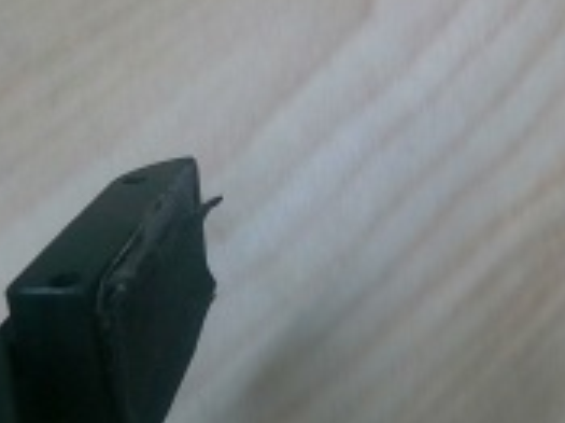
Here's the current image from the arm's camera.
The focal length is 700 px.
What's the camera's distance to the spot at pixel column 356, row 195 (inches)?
5.4 in
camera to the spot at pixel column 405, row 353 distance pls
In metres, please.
0.124 m
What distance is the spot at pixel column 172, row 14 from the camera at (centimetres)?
16.1 cm
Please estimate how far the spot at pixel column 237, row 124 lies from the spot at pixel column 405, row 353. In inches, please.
2.3 in
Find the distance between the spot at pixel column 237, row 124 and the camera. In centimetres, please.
14.7 cm
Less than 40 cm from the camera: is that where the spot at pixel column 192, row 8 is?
yep
